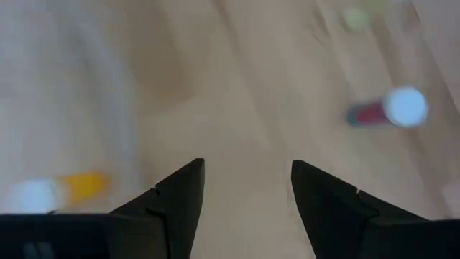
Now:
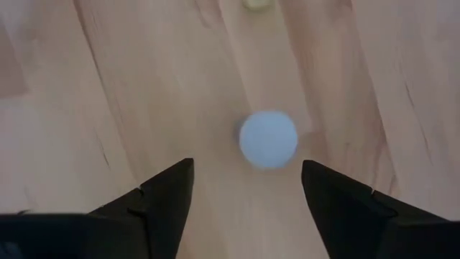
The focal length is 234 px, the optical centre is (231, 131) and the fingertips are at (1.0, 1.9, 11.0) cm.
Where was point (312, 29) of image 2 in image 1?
[394, 41]
